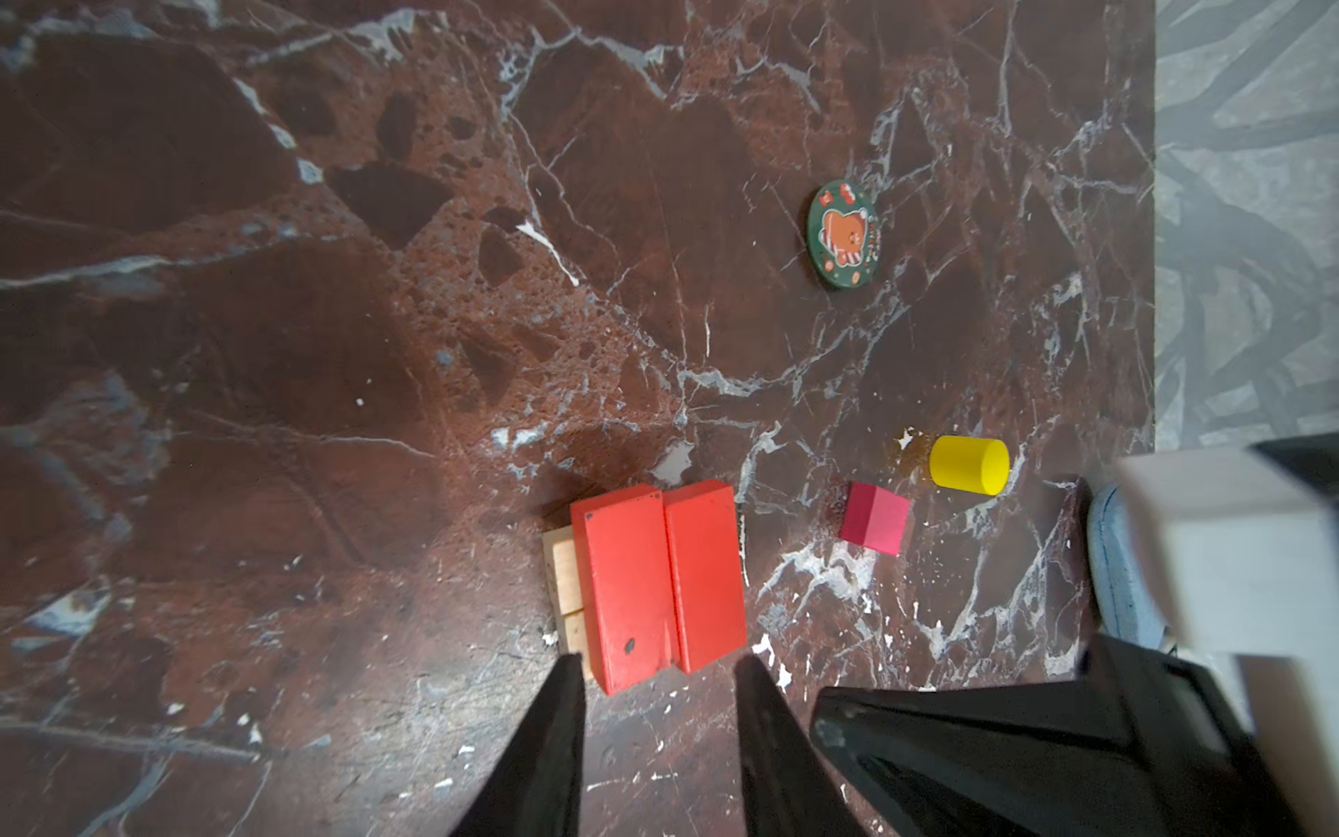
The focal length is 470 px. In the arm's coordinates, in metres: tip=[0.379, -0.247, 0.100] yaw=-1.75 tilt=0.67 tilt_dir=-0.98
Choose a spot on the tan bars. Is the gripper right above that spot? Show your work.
Tan bars: at (565, 579)
Where the gripper would land: (549, 571)
Offset right in the picture ≈ 0.005 m
Offset up in the picture ≈ -0.004 m
Picture right, in the arm's axes = (cos(yaw), sin(yaw)) = (cos(-1.75), sin(-1.75)) = (-0.178, -0.984)
Picture up, in the arm's axes = (-sin(yaw), cos(yaw)) = (0.984, -0.178)
Move = offset right × picture right + offset up × picture up = 0.005 × (-0.178, -0.984) + (-0.004) × (0.984, -0.178) = (-0.005, -0.004) m
New position = tip + move = (0.379, -0.247) + (-0.005, -0.004) = (0.374, -0.251) m
Distance to move = √((-0.005)² + (-0.004)²) = 0.006 m
Lined up (within 0.02 m)? 0.006 < 0.02, so yes
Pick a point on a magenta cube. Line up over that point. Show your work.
Magenta cube: at (874, 518)
Where the gripper would land: (549, 571)
Offset right in the picture ≈ 0.167 m
Offset up in the picture ≈ 0.000 m
Picture right, in the arm's axes = (cos(yaw), sin(yaw)) = (cos(-1.75), sin(-1.75)) = (-0.178, -0.984)
Picture up, in the arm's axes = (-sin(yaw), cos(yaw)) = (0.984, -0.178)
Move = offset right × picture right + offset up × picture up = 0.167 × (-0.178, -0.984) + 0.000 × (0.984, -0.178) = (-0.030, -0.164) m
New position = tip + move = (0.379, -0.247) + (-0.030, -0.164) = (0.349, -0.411) m
Distance to move = √((-0.030)² + (-0.164)²) = 0.167 m
Lined up before the move (within 0.02 m)? 0.167 ≥ 0.02, so no
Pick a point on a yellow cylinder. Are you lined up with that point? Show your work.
Yellow cylinder: at (968, 464)
Where the gripper would land: (549, 571)
Offset right in the picture ≈ 0.239 m
Offset up in the picture ≈ 0.022 m
Picture right, in the arm's axes = (cos(yaw), sin(yaw)) = (cos(-1.75), sin(-1.75)) = (-0.178, -0.984)
Picture up, in the arm's axes = (-sin(yaw), cos(yaw)) = (0.984, -0.178)
Move = offset right × picture right + offset up × picture up = 0.239 × (-0.178, -0.984) + 0.022 × (0.984, -0.178) = (-0.021, -0.239) m
New position = tip + move = (0.379, -0.247) + (-0.021, -0.239) = (0.358, -0.486) m
Distance to move = √((-0.021)² + (-0.239)²) = 0.240 m
Lined up (within 0.02 m)? 0.240 ≥ 0.02, so no
